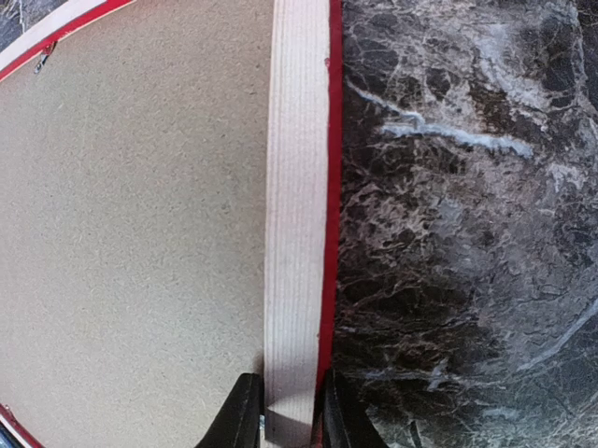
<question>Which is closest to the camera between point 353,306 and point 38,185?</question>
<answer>Point 353,306.</answer>
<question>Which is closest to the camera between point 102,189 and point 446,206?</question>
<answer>Point 446,206.</answer>
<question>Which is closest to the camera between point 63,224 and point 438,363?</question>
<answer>Point 438,363.</answer>
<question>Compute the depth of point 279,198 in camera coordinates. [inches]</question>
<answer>3.4 inches.</answer>
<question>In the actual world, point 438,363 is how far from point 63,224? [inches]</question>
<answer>6.4 inches.</answer>
